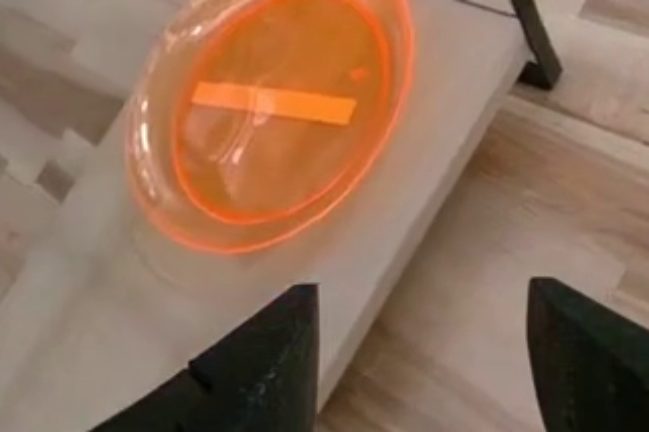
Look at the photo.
- Camera view: the orange plate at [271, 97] left or right of the gripper?
A) right
B) left
- B)
- How far must you still advance to be level with the orange plate?
A) 12.9 centimetres
B) 7.6 centimetres
C) 21.8 centimetres
D) 4.5 centimetres
- C)
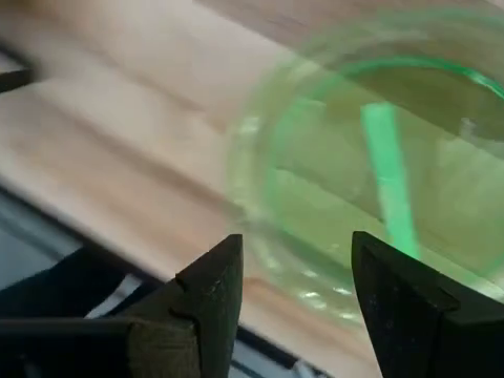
- Camera view: the plate at [395, 168] left or right of the gripper?
A) left
B) right
- B)
- How far must you still advance to be level with the plate at [395, 168]?
A) 2.6 centimetres
B) 12.1 centimetres
C) 5.6 centimetres
D) 1.2 centimetres
- C)
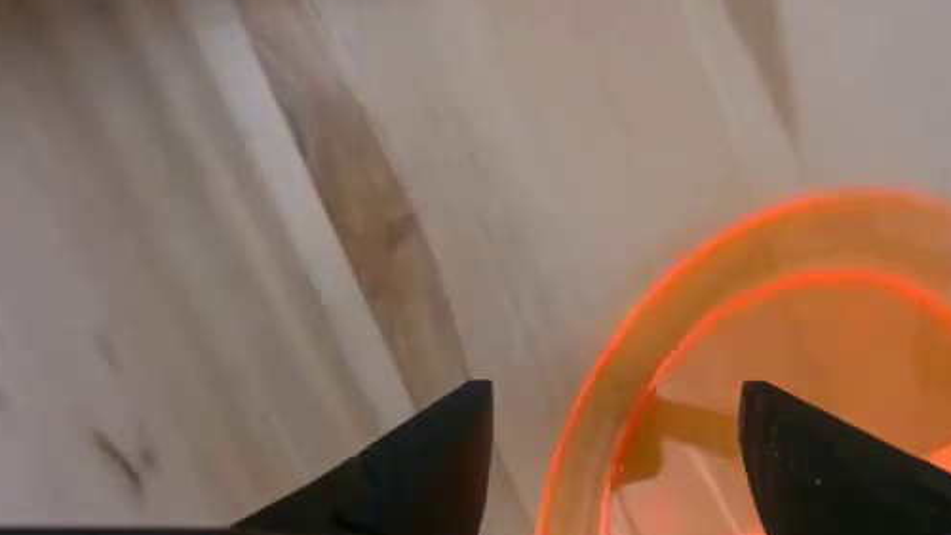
- Camera view: the orange plate at [862, 358] left or right of the gripper?
A) left
B) right
- B)
- How far must you still advance to be level with the orange plate at [862, 358]?
A) 2.7 centimetres
B) 12.6 centimetres
C) 7.5 centimetres
D) 4.5 centimetres
- D)
